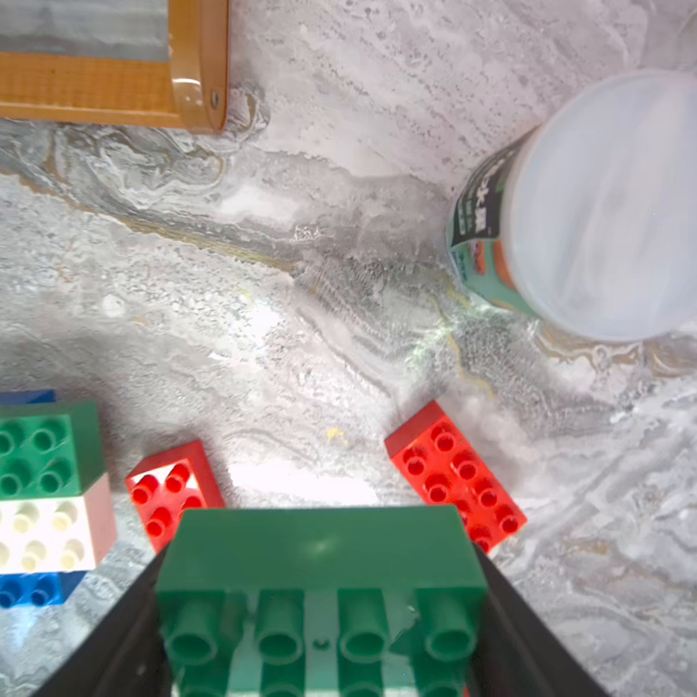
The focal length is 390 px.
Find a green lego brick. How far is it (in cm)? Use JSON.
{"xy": [325, 599], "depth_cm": 7.2}
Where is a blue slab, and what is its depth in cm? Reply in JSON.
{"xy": [20, 589], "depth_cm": 17.7}
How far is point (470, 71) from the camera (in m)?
0.166
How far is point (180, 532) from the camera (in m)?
0.079
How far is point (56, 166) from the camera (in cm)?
17.4
